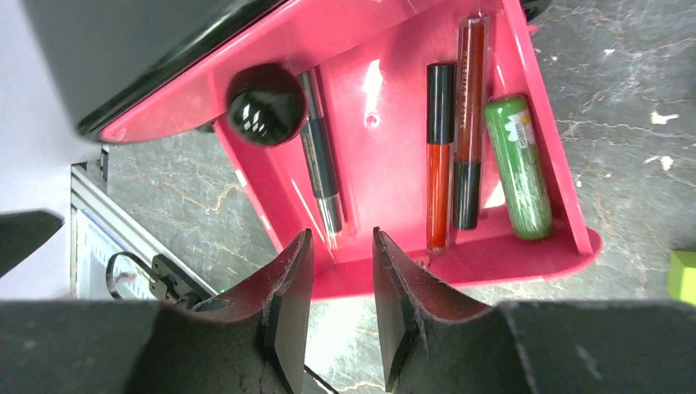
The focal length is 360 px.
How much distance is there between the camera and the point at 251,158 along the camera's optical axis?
22.7cm

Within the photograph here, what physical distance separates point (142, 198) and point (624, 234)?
50.5 centimetres

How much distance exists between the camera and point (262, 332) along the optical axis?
6.0 centimetres

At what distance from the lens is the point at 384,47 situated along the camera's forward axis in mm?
182

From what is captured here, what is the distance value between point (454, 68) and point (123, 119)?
146 millimetres

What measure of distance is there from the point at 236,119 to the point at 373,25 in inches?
2.26

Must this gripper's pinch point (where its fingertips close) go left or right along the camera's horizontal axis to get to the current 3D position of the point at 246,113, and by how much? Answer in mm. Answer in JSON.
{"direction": "left", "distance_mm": 33}

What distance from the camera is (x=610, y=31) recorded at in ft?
0.638

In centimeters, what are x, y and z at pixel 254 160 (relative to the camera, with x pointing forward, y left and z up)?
(22.9, 5.9, 2.4)

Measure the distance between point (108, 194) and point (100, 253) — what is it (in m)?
0.113

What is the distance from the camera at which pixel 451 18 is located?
0.530 feet

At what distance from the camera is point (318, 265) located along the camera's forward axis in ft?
0.797

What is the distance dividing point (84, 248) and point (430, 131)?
24.61 inches

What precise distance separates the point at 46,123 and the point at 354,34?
0.543m

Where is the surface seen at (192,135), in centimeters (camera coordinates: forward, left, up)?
(38.5, 16.7, 6.8)

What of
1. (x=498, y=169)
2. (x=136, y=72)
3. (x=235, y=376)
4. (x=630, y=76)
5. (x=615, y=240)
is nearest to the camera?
(x=235, y=376)

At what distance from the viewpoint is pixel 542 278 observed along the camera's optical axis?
0.153 meters

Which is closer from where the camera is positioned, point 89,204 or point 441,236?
point 441,236

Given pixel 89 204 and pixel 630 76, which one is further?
pixel 89 204

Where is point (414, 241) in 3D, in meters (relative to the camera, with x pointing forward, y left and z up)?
(0.216, -0.041, -0.026)

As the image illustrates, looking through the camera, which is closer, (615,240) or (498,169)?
(498,169)

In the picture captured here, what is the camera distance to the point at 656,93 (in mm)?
192

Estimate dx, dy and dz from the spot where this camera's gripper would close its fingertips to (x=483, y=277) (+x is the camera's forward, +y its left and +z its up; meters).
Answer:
(0.020, -0.067, -0.021)

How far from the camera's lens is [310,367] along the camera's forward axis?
0.385 metres

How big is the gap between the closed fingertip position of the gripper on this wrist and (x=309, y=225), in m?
0.101

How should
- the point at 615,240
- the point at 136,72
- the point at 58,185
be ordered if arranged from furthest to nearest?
1. the point at 58,185
2. the point at 615,240
3. the point at 136,72

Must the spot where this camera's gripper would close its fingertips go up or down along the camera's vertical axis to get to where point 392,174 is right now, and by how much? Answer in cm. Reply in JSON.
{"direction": "up", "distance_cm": 3.1}
